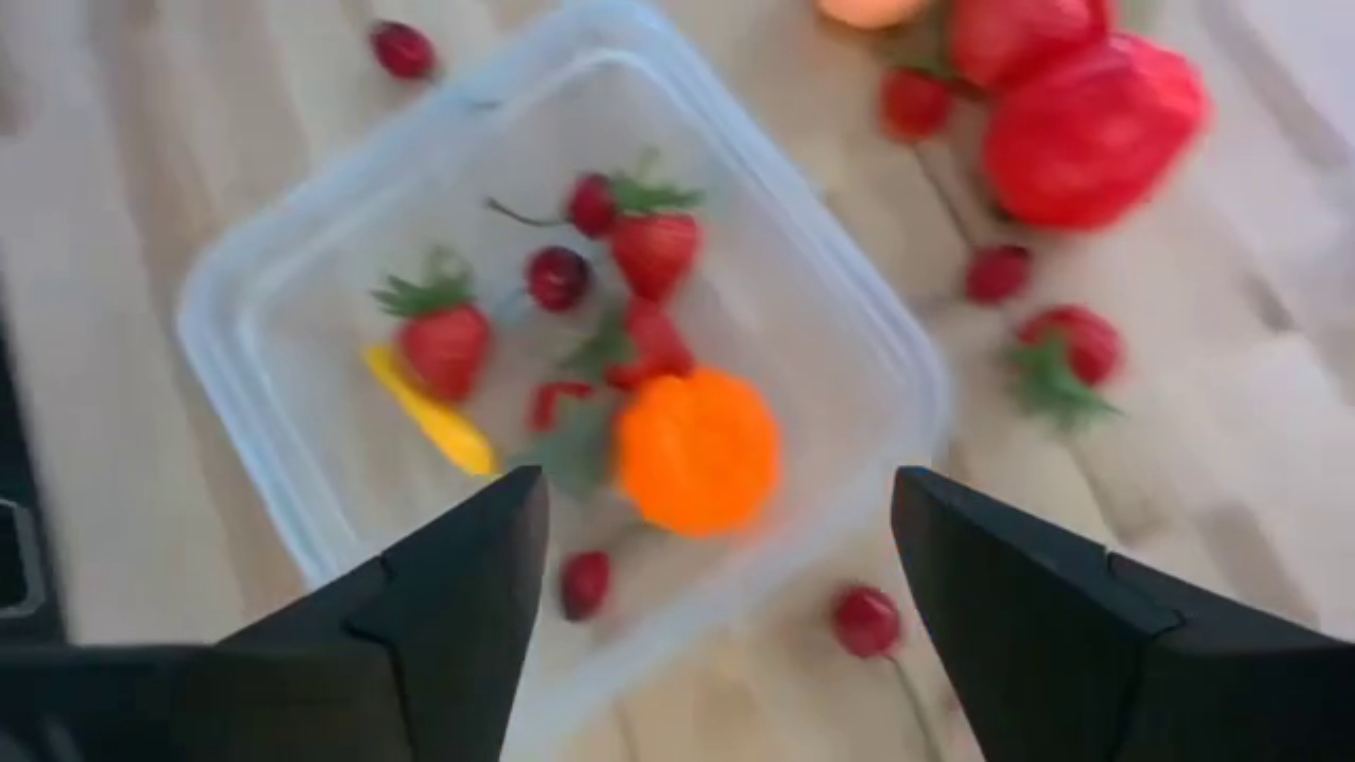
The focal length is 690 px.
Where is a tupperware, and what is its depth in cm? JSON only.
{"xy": [600, 92], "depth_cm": 27.6}
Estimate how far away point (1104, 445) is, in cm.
23.3
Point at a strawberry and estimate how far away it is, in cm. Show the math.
Position in the image: (445, 337)
Edges: (421, 283), (469, 391)
Apparent span = √((469 - 421)² + (391 - 283)²) = 118 px
Real span ≈ 4.0 cm
Depth = focal length · real span / apparent span = 690 · 4.0 / 118 = 23.4 cm
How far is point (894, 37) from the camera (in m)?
0.267
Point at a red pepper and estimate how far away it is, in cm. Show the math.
Position in the image: (1097, 123)
Edges: (1055, 66), (1138, 204)
Apparent span = √((1138 - 1055)² + (204 - 66)²) = 161 px
Real span ≈ 5.0 cm
Depth = focal length · real span / apparent span = 690 · 5.0 / 161 = 21.4 cm
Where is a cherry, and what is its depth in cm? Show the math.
Position in the image: (557, 267)
Edges: (535, 300), (580, 255)
Apparent span = √((580 - 535)² + (300 - 255)²) = 64 px
Real span ≈ 2.3 cm
Depth = focal length · real span / apparent span = 690 · 2.3 / 64 = 24.8 cm
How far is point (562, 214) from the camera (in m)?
0.268
